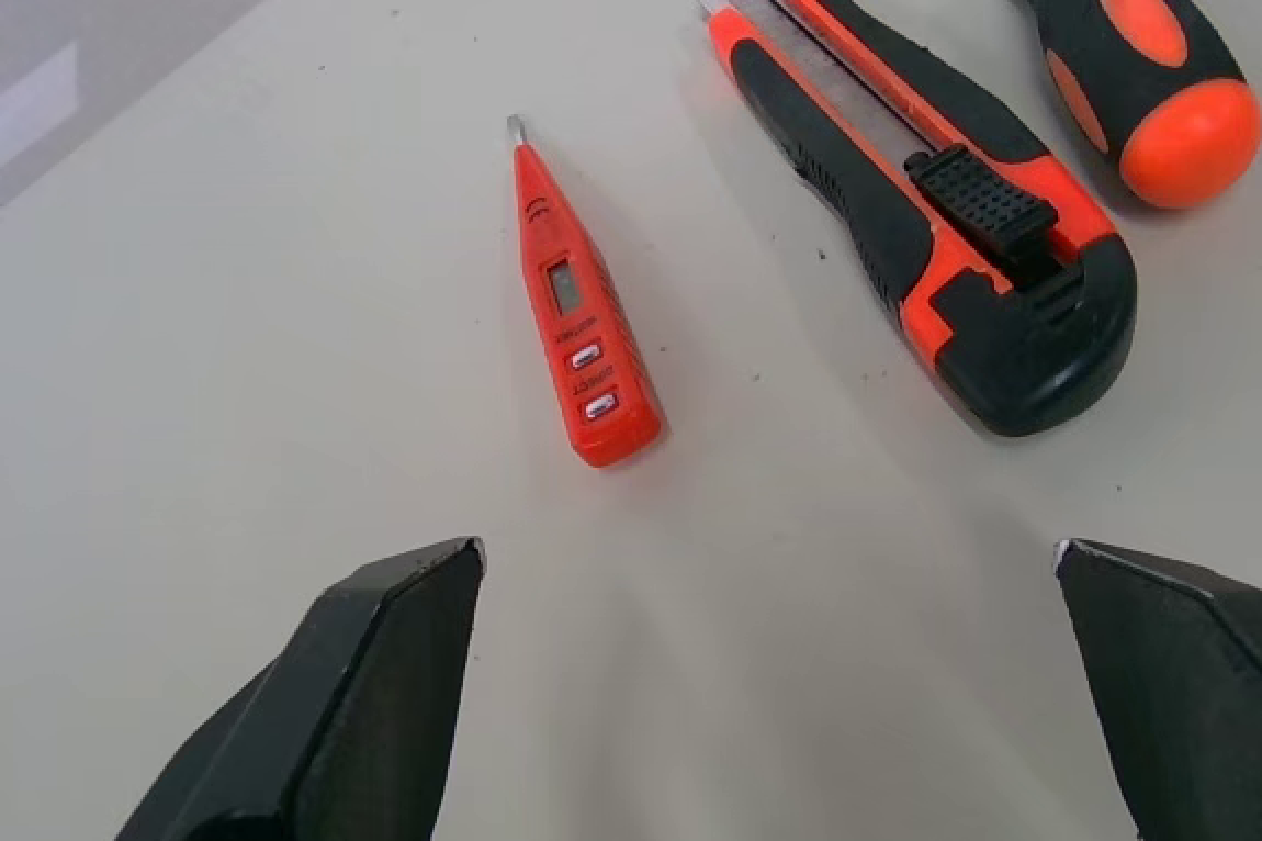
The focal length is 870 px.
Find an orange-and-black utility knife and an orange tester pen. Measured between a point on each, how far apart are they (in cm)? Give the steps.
Orange-and-black utility knife: pixel (1001, 268), depth ≈ 14.1 cm
Orange tester pen: pixel (611, 413), depth ≈ 15.2 cm
Gap across the image ≈ 6.9 cm
Depth gap = 15.2 − 14.1 = 1.1 cm
Total distance = √(gap across the image² + depth gap²) = √(6.9² + 1.1²) = 7.0 cm
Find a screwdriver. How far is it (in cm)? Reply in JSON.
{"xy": [1144, 71], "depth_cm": 13.9}
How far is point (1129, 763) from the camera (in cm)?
8.6
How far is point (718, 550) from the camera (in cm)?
14.3
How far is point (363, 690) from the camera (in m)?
0.068
